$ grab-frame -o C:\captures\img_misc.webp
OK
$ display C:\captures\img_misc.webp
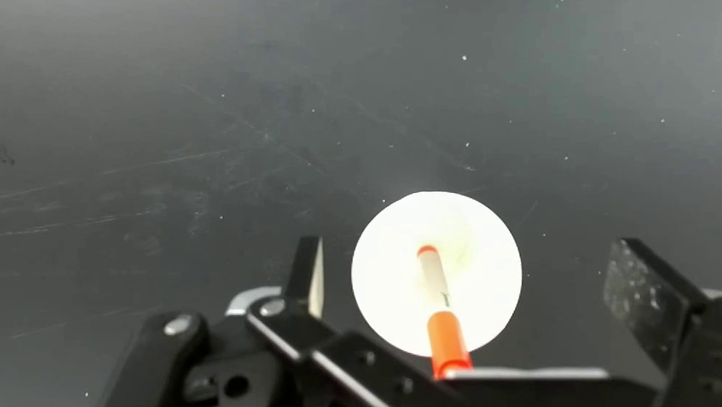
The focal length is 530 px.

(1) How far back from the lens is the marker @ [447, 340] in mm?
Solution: 269
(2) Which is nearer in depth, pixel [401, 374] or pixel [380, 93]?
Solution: pixel [401, 374]
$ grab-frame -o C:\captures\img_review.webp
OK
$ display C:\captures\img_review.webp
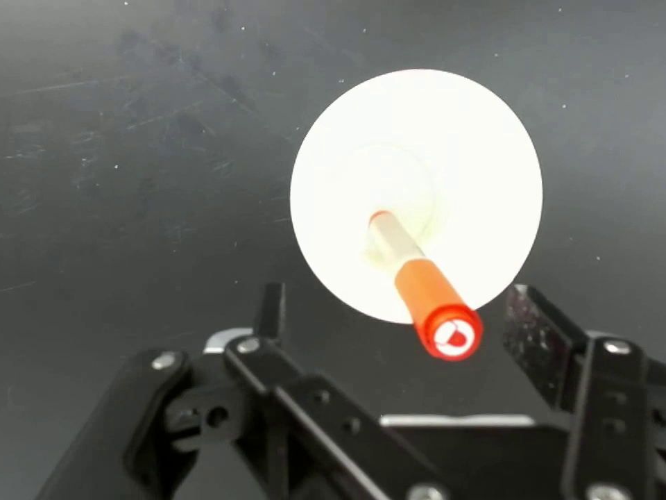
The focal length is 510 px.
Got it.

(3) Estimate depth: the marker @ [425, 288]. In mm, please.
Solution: 168
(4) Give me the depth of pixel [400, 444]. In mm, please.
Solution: 79
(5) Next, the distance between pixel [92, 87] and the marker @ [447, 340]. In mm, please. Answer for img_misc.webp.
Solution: 304
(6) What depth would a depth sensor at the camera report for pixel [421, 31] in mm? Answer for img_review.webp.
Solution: 283
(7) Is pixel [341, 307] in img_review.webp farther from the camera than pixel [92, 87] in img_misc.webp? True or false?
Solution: False.
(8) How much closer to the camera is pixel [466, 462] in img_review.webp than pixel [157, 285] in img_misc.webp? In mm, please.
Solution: 320
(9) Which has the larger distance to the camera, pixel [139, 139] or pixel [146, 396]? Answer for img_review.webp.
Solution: pixel [139, 139]
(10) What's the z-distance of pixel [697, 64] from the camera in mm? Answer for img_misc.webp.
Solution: 361
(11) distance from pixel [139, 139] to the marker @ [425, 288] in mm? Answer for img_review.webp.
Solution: 195
